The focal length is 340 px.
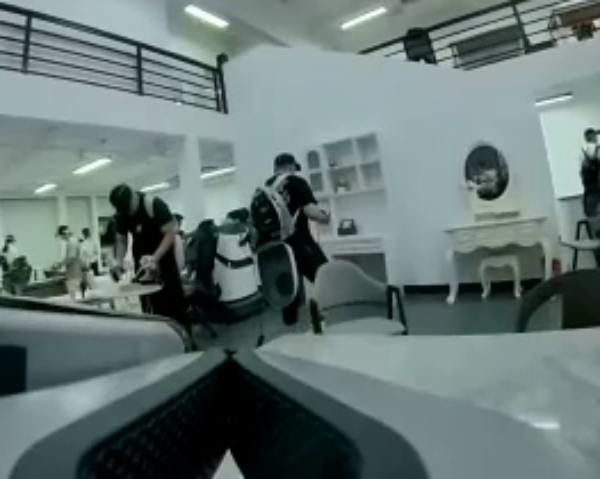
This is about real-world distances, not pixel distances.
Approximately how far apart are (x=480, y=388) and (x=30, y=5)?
4.650 metres

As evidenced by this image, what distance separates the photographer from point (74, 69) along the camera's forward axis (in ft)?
9.800

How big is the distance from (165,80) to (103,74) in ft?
3.405

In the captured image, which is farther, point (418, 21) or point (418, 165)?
point (418, 21)

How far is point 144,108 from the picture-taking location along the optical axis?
364.8cm

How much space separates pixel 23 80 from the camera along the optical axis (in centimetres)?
243.1

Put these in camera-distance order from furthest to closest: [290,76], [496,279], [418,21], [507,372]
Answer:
[418,21] → [290,76] → [496,279] → [507,372]

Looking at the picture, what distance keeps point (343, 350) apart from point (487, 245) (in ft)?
9.260

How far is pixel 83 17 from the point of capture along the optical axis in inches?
120.38

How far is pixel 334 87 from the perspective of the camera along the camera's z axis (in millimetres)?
3945

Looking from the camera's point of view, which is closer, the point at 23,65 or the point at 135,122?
the point at 23,65

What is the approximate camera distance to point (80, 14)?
9.942 ft

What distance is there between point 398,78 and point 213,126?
254.8 cm

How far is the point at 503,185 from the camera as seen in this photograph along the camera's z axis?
3.347 metres

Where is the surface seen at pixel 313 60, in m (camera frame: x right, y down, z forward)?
(0.234, -2.225, 4.007)

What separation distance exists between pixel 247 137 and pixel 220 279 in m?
2.204

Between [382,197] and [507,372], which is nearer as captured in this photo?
[507,372]

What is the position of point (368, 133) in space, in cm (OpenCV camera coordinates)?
(78.9, -116.1, 377.4)

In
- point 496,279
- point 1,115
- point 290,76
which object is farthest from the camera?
point 290,76

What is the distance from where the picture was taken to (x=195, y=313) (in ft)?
11.206

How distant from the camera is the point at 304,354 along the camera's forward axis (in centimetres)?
91.0

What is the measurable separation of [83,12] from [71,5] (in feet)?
0.543

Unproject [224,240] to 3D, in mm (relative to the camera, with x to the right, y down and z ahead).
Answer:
(-773, 21, 3535)
